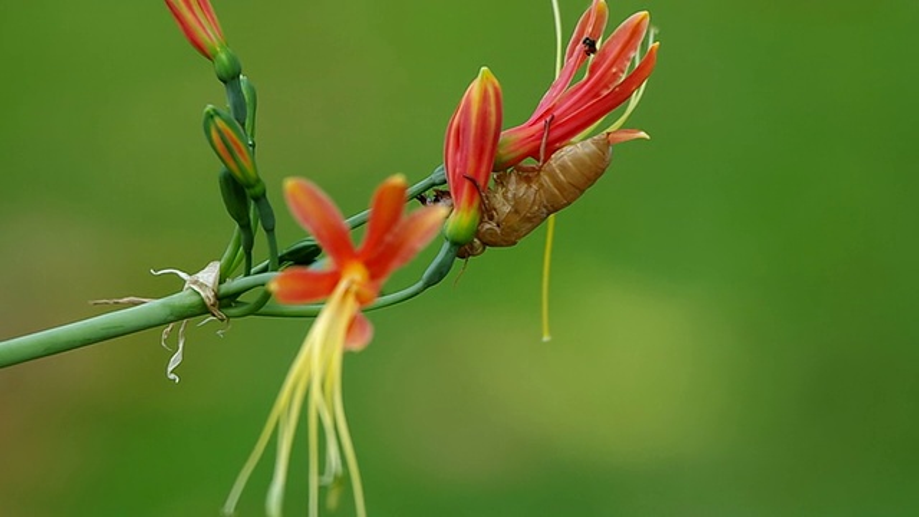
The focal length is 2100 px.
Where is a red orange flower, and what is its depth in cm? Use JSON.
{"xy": [471, 154], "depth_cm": 32.9}
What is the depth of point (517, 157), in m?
0.345
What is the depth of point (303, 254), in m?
0.328
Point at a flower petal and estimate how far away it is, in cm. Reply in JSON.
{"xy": [608, 63], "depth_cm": 33.7}
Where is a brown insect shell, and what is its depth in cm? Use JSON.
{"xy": [540, 191], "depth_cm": 34.0}
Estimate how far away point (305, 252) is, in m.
0.328
